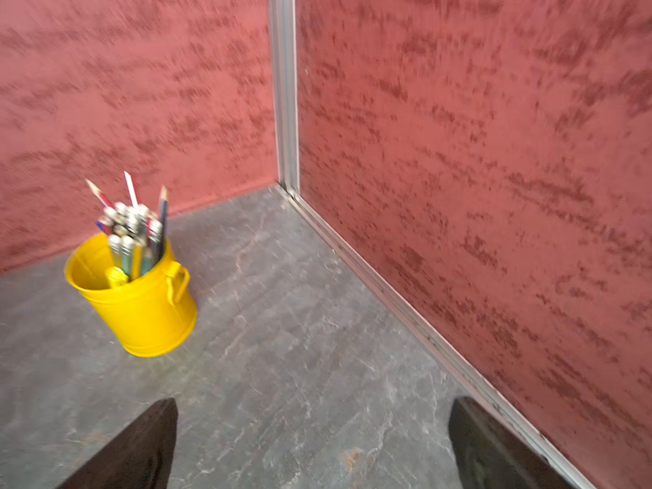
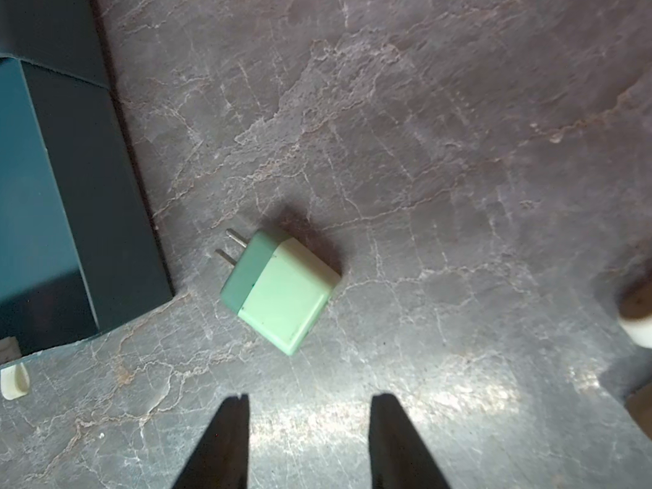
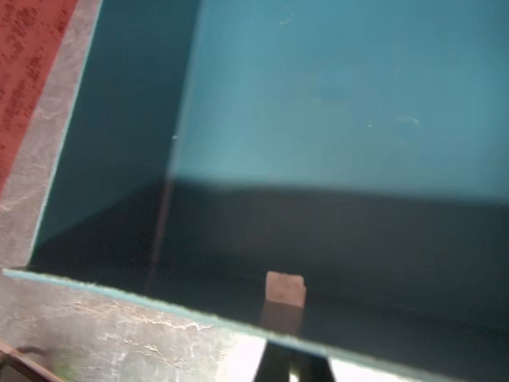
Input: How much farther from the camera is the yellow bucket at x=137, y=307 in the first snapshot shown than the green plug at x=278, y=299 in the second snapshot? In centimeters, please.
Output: 9.7 centimetres.
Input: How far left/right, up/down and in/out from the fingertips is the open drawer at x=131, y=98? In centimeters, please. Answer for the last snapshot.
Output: Left 7.6 centimetres, up 5.6 centimetres, forward 7.4 centimetres.
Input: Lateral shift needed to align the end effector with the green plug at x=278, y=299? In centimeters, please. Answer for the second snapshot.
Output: Left 1.3 centimetres.
